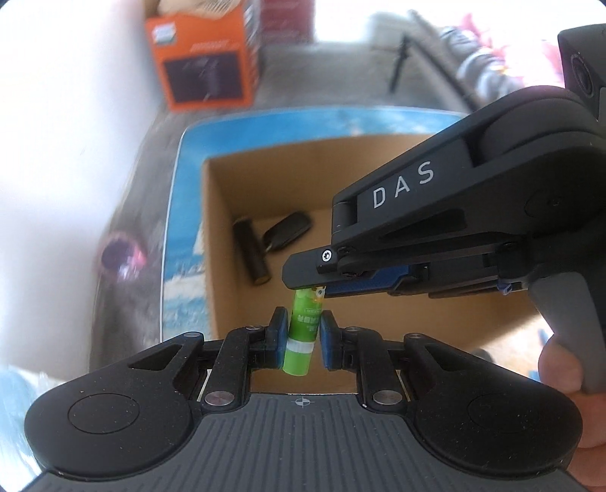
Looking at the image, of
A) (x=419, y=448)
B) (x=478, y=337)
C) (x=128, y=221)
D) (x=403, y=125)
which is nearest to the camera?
(x=419, y=448)

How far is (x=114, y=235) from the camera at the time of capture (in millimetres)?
750

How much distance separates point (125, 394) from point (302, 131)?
16.86 inches

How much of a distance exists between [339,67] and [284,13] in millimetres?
541

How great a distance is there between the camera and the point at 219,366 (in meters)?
0.075

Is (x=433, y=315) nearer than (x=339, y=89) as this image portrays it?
Yes

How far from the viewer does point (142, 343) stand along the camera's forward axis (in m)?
0.682

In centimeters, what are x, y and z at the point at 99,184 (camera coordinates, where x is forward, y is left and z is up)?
(75.0, 69.0, 21.9)

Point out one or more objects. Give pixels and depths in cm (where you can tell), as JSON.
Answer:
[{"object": "open cardboard box", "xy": [219, 242]}, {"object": "black key fob", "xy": [287, 231], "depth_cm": 31.5}, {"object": "orange carton", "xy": [200, 61], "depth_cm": 91.5}, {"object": "blue printed worktop", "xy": [181, 242], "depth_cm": 32.2}, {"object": "small green tube", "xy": [299, 333], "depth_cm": 12.8}, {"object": "dark cylinder", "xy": [251, 251], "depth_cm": 29.6}]

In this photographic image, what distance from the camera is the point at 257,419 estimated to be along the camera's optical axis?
0.054m

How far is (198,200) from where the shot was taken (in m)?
0.352

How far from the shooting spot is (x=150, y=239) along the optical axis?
83.7cm

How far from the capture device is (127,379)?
0.197 ft

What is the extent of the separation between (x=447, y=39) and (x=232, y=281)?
93.7cm

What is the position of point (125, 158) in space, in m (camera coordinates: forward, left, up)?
(0.915, 0.704, 0.358)

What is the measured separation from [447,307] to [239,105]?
121.1 cm

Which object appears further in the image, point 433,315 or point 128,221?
point 128,221

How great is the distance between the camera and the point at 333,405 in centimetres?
6.0
